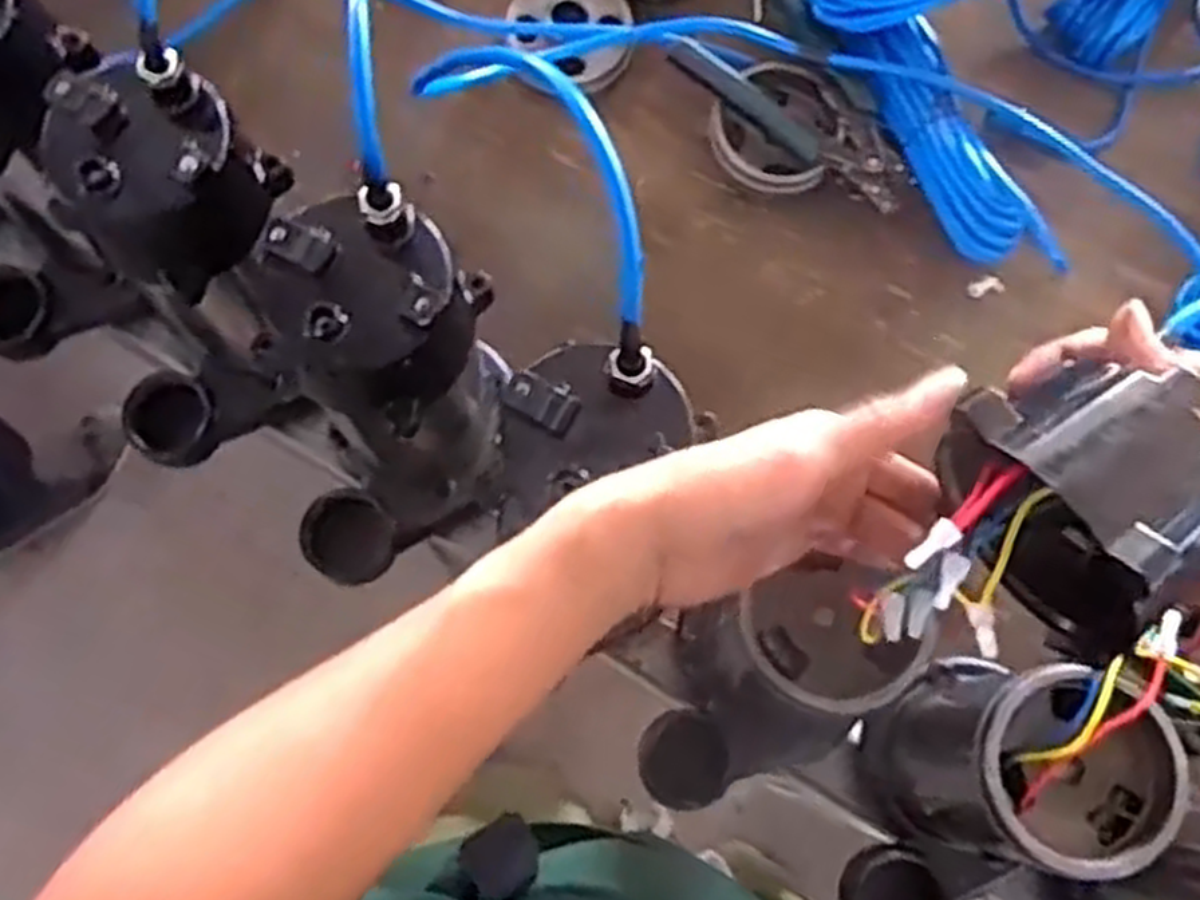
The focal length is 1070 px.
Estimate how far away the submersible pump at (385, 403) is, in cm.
55.7
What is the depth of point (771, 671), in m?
0.51
